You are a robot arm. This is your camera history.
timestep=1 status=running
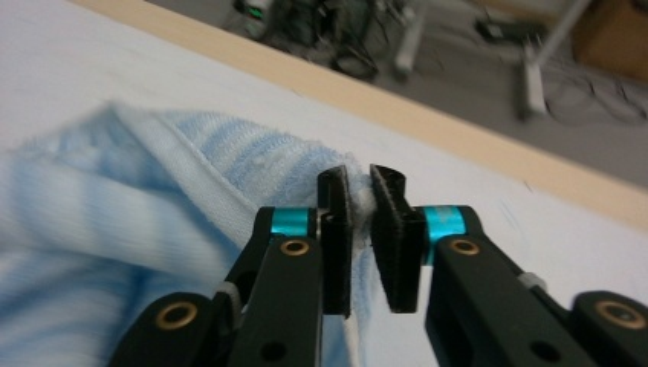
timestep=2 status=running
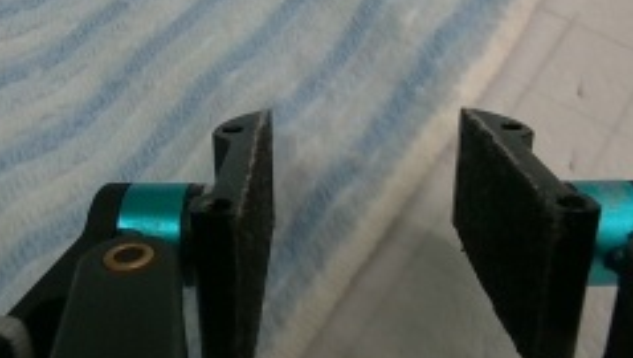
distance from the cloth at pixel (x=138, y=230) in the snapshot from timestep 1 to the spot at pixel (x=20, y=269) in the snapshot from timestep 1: 6.0 cm
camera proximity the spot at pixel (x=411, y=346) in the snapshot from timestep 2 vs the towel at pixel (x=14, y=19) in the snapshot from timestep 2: The spot at pixel (x=411, y=346) in the snapshot from timestep 2
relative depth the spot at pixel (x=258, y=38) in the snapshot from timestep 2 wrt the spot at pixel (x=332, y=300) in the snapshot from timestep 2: 3.0 cm
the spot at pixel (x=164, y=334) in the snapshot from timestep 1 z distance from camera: 5.1 cm
